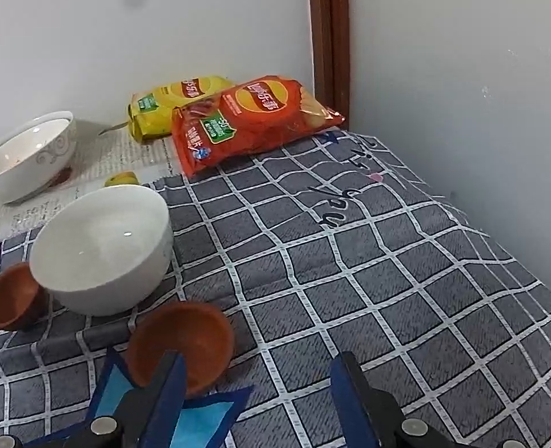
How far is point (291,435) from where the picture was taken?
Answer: About 17.9 centimeters.
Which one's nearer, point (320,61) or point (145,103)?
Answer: Point (145,103).
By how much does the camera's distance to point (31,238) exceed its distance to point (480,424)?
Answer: About 17.0 centimeters.
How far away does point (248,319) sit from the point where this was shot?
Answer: About 24.4 centimeters.
